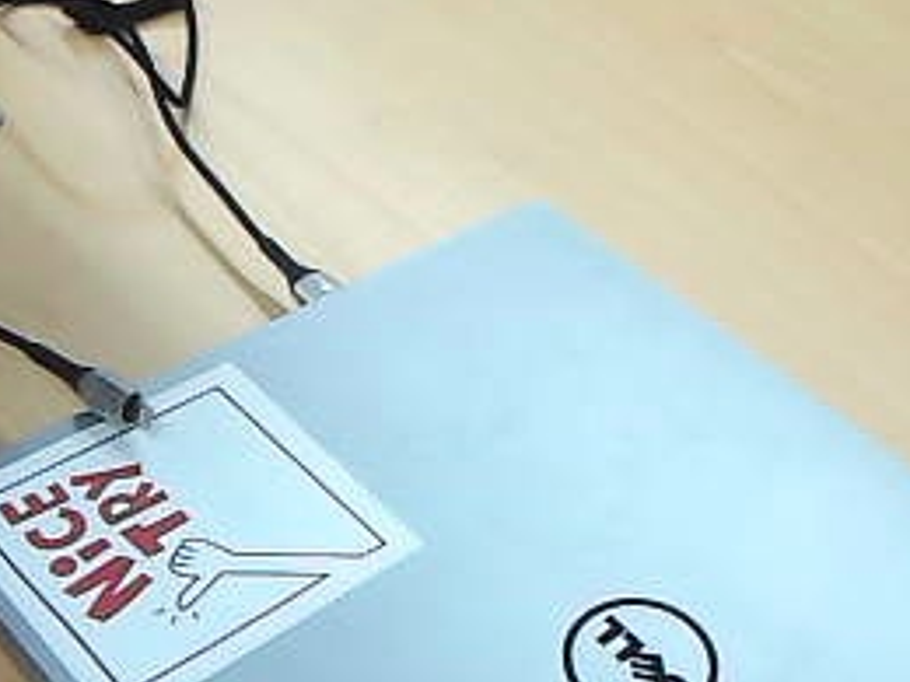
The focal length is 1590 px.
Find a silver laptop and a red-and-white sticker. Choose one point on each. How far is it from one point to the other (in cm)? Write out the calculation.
Silver laptop: pixel (484, 585), depth ≈ 41.8 cm
Red-and-white sticker: pixel (159, 550), depth ≈ 41.1 cm
Gap across the image ≈ 8.4 cm
Depth gap = 41.8 - 41.1 = 0.7 cm
Total distance = sqrt(gap across the image^2 + depth gap^2) = sqrt(8.4^2 + 0.7^2) = 8.4 cm
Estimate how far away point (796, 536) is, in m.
0.447
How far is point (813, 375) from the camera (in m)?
0.532
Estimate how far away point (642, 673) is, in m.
0.404
